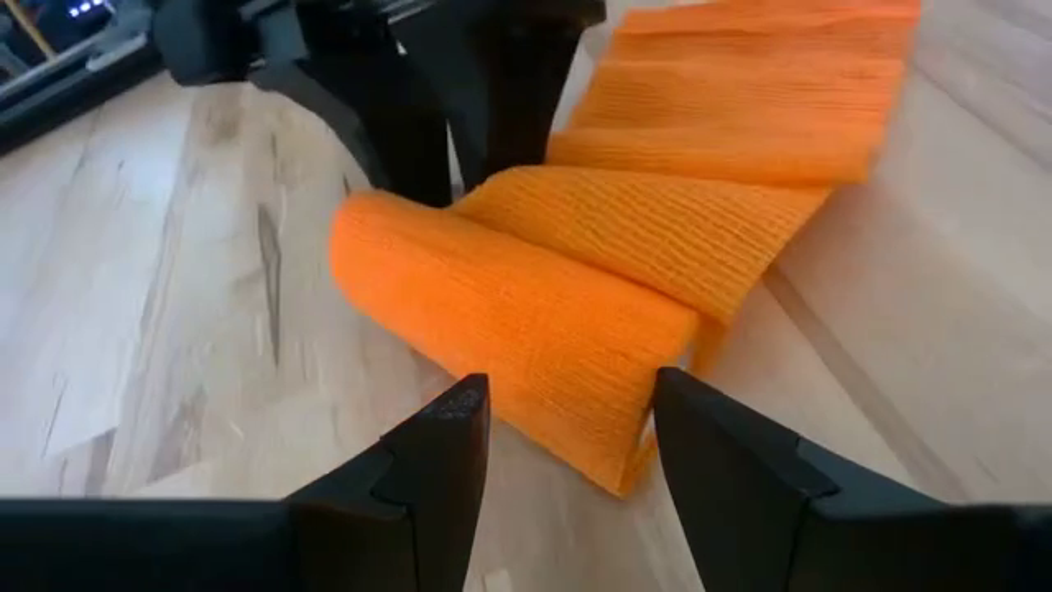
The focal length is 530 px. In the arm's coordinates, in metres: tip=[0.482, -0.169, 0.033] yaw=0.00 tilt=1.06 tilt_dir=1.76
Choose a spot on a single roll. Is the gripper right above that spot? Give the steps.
Single roll: pixel (512, 336)
Going straight down, the gripper lands at: (584, 404)
Error right in the picture: about -0.014 m
Error up in the picture: about 0.017 m
Picture right, in the arm's axes = (cos(yaw), sin(yaw)) = (cos(0.00), sin(0.00)) = (1.000, 0.000)
Picture up, in the arm's axes = (-sin(yaw), cos(yaw)) = (0.000, 1.000)
Move = error right * picture right + error up * picture up = -0.014 * (1.000, 0.000) + 0.017 * (0.000, 1.000) = (-0.014, 0.017) m
Goal = tip + move = (0.482, -0.169) + (-0.014, 0.017) = (0.468, -0.152) m
Distance to move = sqrt((-0.014)^2 + 0.017^2) = 0.022 m
Lined up (within 0.02 m)? 0.022 >= 0.02, so no
